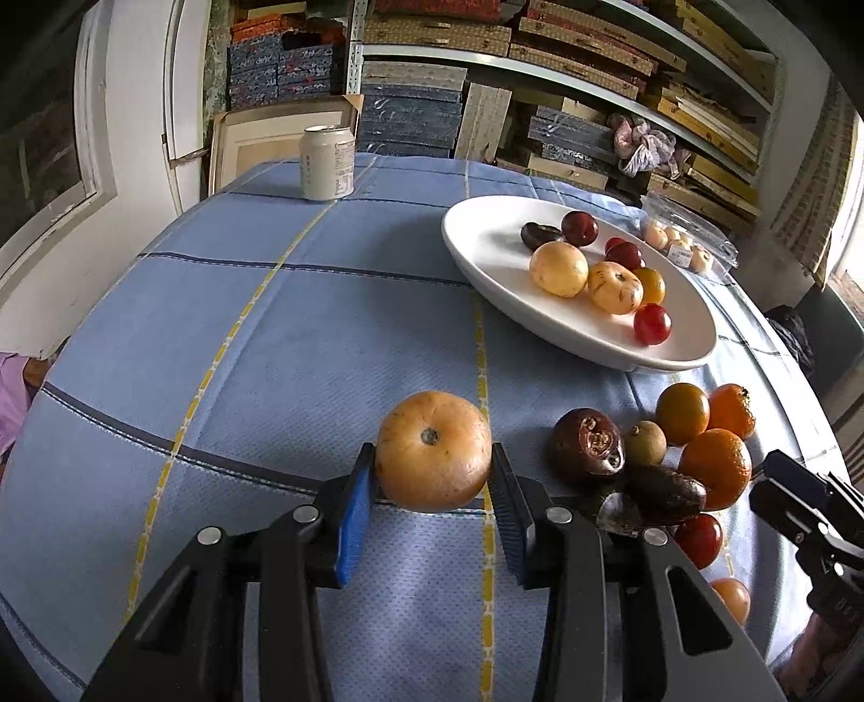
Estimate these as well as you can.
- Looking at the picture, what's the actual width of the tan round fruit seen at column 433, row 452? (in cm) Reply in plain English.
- The physical width of the tan round fruit seen at column 433, row 452 comes out to 3.9cm.
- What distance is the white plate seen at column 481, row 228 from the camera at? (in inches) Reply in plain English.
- From where the picture was taken, the white plate seen at column 481, row 228 is about 11.2in away.
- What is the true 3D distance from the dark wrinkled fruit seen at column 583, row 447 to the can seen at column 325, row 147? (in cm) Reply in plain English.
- The vector from the dark wrinkled fruit seen at column 583, row 447 to the can seen at column 325, row 147 has a length of 35.9cm.
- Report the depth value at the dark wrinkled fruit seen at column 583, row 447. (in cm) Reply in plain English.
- Measured from the camera, the dark wrinkled fruit seen at column 583, row 447 is 13.7cm away.
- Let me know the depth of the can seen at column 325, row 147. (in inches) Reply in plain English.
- The can seen at column 325, row 147 appears at a camera distance of 11.2in.
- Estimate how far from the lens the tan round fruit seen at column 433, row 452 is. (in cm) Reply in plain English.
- The camera sees the tan round fruit seen at column 433, row 452 at a depth of 10.4cm.
